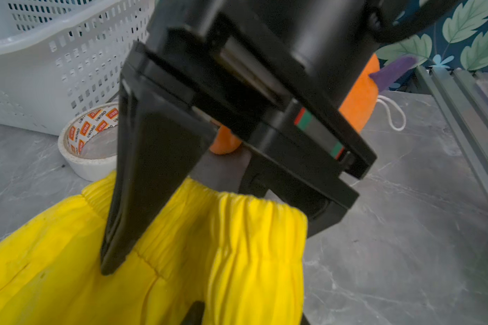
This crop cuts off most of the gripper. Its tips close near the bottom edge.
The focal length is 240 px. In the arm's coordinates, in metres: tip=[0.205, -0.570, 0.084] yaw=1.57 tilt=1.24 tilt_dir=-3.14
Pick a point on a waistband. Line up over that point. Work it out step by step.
Waistband: at (251, 257)
Where the gripper would land: (243, 315)
Gap right in the picture: about 0.003 m
Gap up in the picture: about 0.004 m
Picture right, in the arm's axes = (cos(yaw), sin(yaw)) = (cos(1.57), sin(1.57)) = (0.001, 1.000)
Picture up, in the arm's axes = (-sin(yaw), cos(yaw)) = (-1.000, 0.001)
Move = gap right * picture right + gap up * picture up = 0.003 * (0.001, 1.000) + 0.004 * (-1.000, 0.001) = (-0.004, 0.003) m
New position = tip + move = (0.205, -0.570) + (-0.004, 0.003) = (0.201, -0.567) m
Distance to move = sqrt((-0.004)^2 + 0.003^2) = 0.005 m
Lined up before moving (within 0.02 m)? 0.005 < 0.02, so yes
